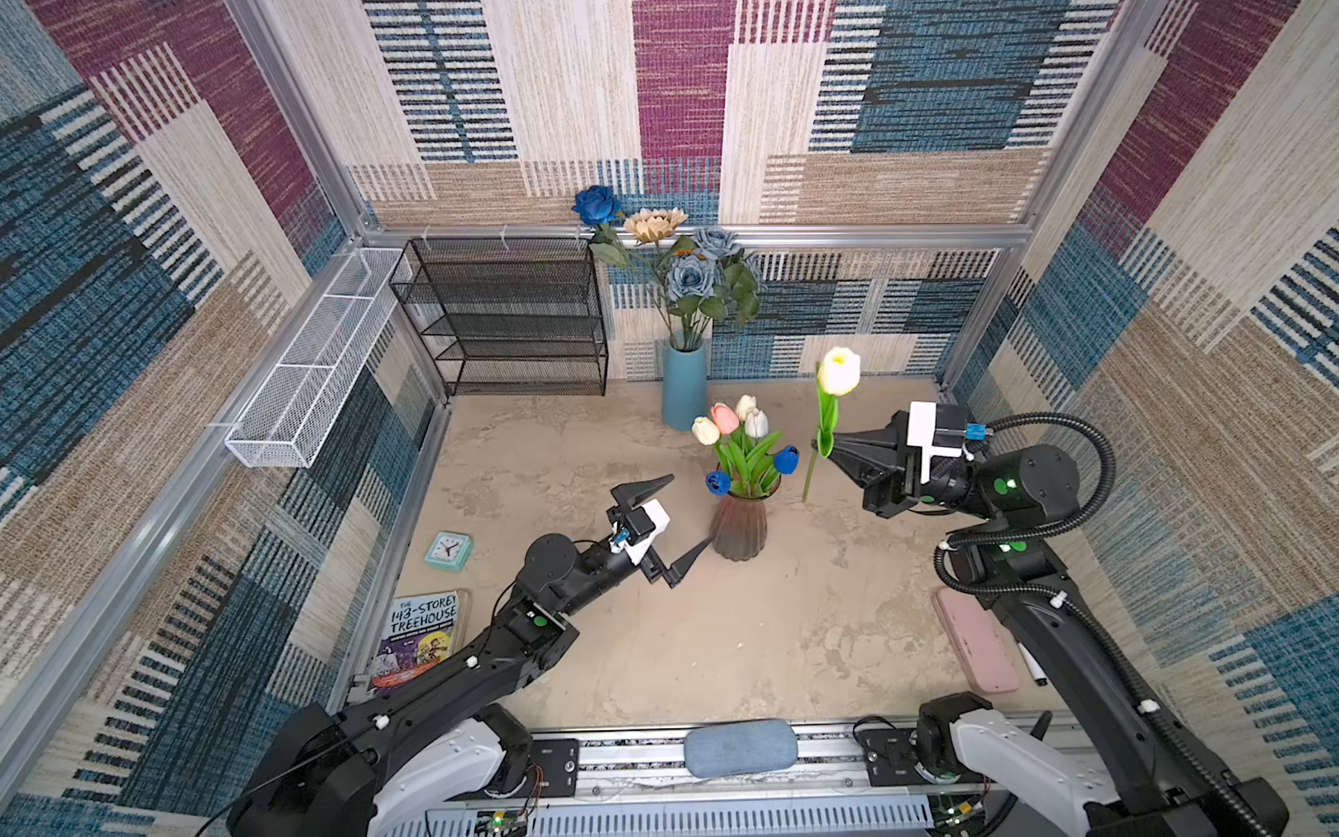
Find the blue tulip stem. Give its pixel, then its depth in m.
(720, 483), 0.715 m
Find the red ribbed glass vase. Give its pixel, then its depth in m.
(739, 527), 0.986 m
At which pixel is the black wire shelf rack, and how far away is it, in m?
(498, 315), 1.130 m
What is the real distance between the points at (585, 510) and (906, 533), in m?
0.610
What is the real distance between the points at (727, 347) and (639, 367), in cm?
21.2
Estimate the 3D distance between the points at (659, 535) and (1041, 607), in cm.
37.3
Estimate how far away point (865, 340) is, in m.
1.215
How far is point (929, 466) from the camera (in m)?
0.521
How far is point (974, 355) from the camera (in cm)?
119.8
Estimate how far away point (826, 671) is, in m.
0.836
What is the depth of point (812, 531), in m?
0.996
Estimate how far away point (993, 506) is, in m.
0.513
